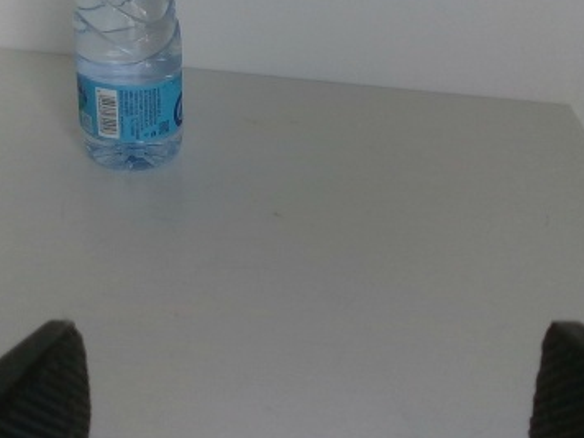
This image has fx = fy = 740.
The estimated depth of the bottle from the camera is forty-five centimetres.
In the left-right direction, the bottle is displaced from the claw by ten centimetres left.
